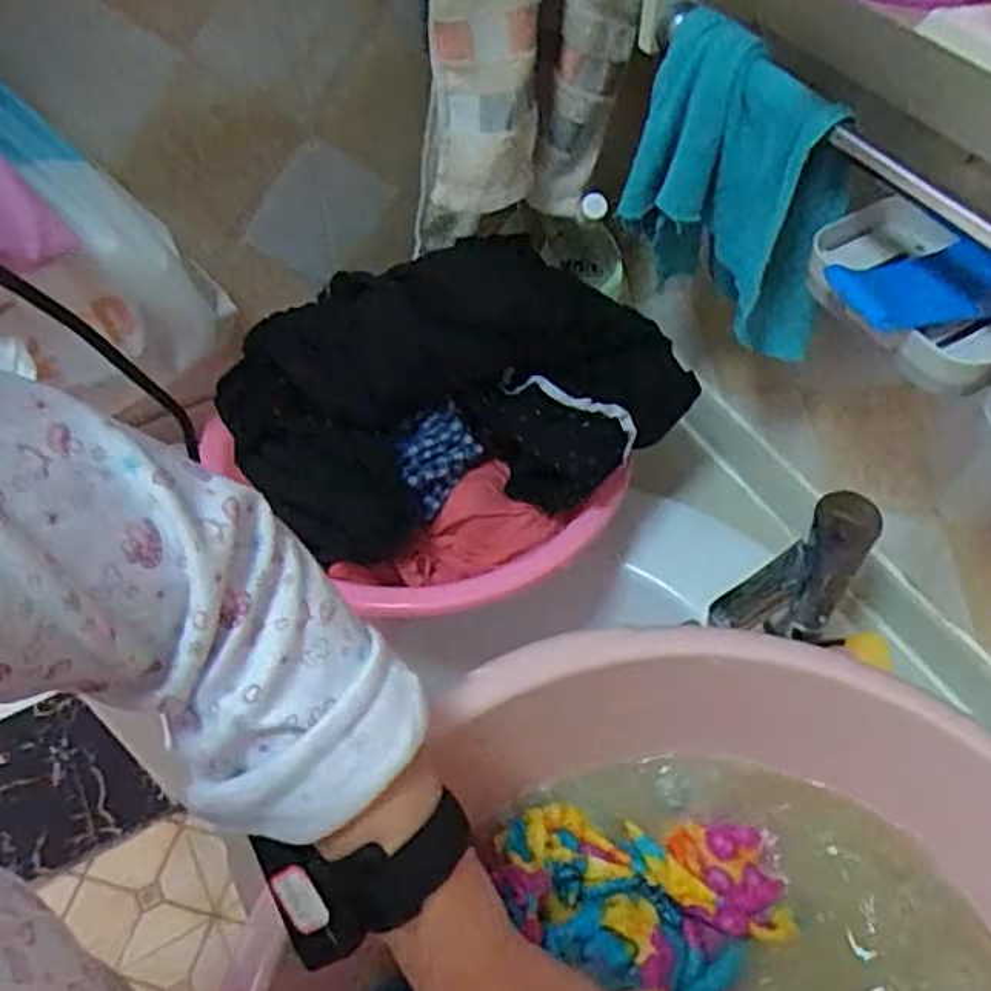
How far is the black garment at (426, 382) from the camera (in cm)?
65.7
